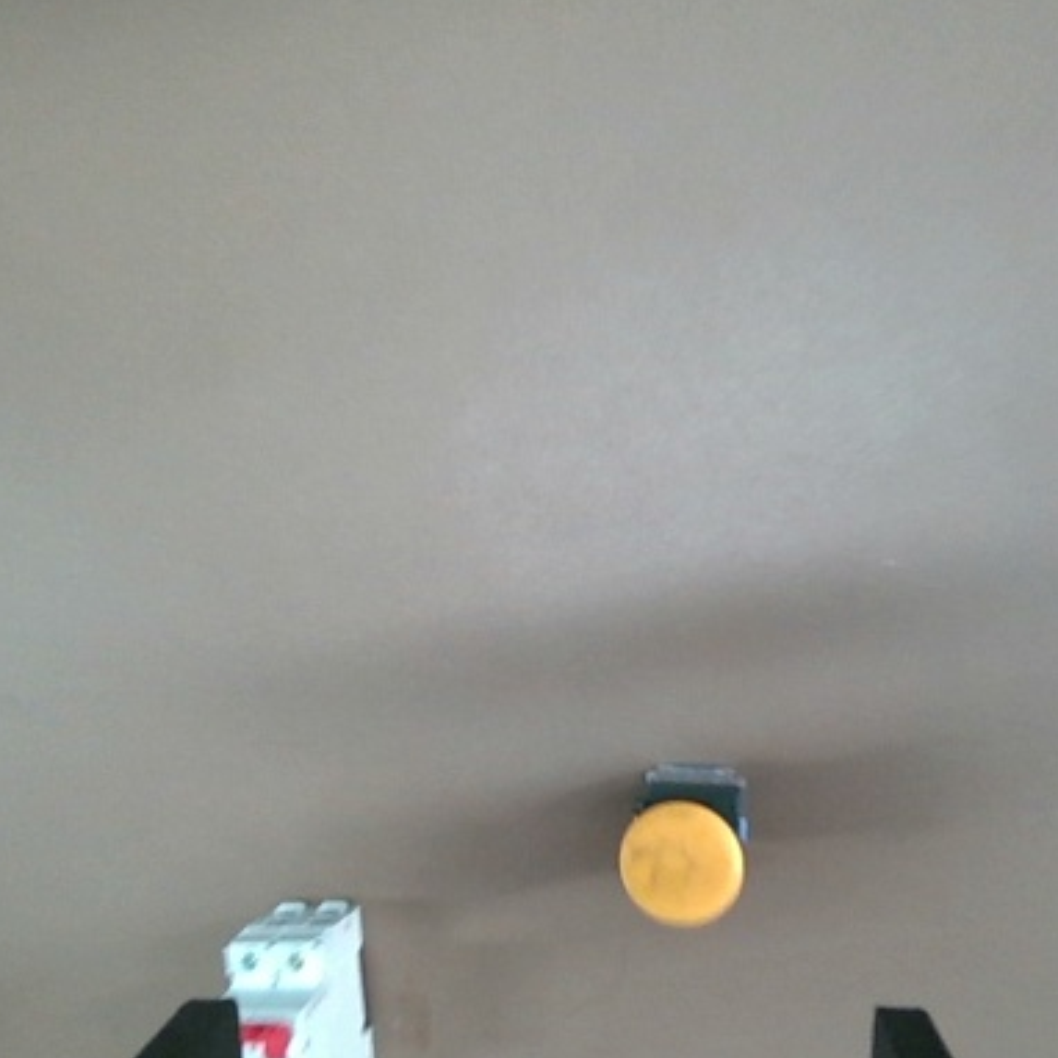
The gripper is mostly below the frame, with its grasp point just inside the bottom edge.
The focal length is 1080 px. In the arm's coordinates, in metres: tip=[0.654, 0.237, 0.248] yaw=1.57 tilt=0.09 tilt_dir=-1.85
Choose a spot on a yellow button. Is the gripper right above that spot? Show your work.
Yellow button: pixel (677, 854)
Where the gripper would land: (661, 740)
Error right in the picture ≈ 0.009 m
Error up in the picture ≈ -0.022 m
Picture right, in the arm's axes = (cos(yaw), sin(yaw)) = (cos(1.57), sin(1.57)) = (0.001, 1.000)
Picture up, in the arm's axes = (-sin(yaw), cos(yaw)) = (-1.000, 0.001)
Move = error right × picture right + error up × picture up = 0.009 × (0.001, 1.000) + (-0.022) × (-1.000, 0.001) = (0.022, 0.009) m
New position = tip + move = (0.654, 0.237) + (0.022, 0.009) = (0.676, 0.246) m
Distance to move = √(0.022² + 0.009²) = 0.024 m
Lined up (within 0.02 m)? 0.024 ≥ 0.02, so no
